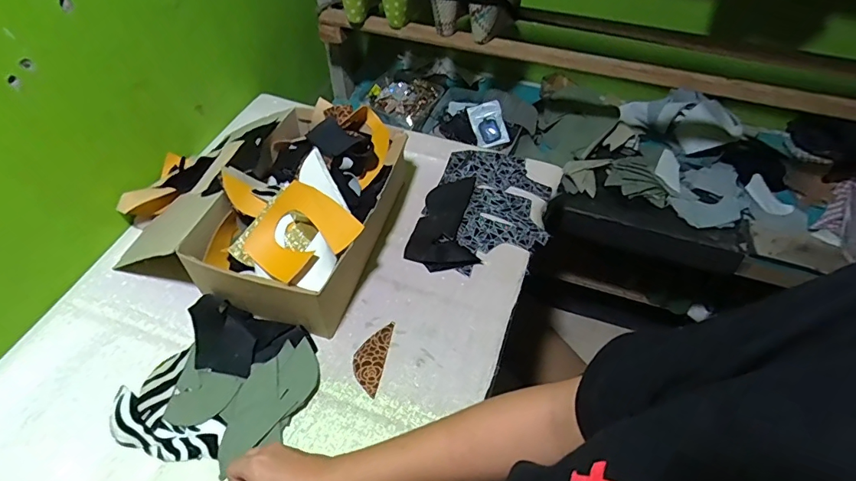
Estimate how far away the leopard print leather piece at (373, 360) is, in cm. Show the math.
Endpoints: (392, 321), (372, 398)
Real size ≈ 10.5 cm
Size in pixels = √((392 − 372)² + (398 − 321)²) = 80 px
Focal length ≈ 470 px
Depth = focal length × real size / size in pixels = 470 × 10.5 / 80 = 61.7 cm
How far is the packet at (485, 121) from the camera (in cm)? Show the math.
Endpoints: (481, 103), (494, 147)
Real size ≈ 9.7 cm
Size in pixels = √((494 − 481)² + (147 − 103)²) = 46 px
Depth = focal length × real size / size in pixels = 470 × 9.7 / 46 = 99.1 cm
